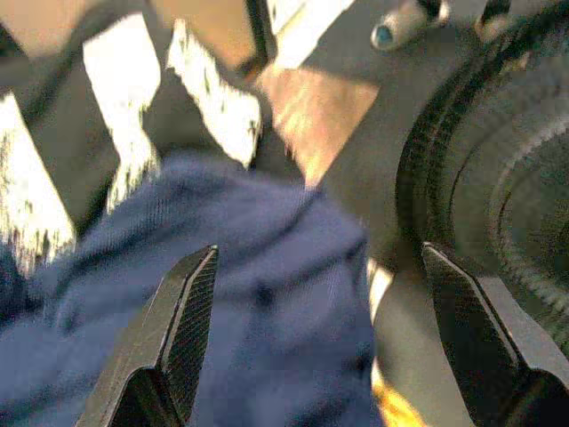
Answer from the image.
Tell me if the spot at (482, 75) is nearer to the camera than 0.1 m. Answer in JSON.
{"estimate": false}
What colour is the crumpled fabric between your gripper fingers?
navy blue
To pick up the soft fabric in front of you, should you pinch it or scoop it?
pinch
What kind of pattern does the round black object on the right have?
concentric ridged rings
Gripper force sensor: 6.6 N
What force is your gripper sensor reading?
6.6 N
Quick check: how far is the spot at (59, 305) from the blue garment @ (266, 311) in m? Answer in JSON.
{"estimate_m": 0.082}
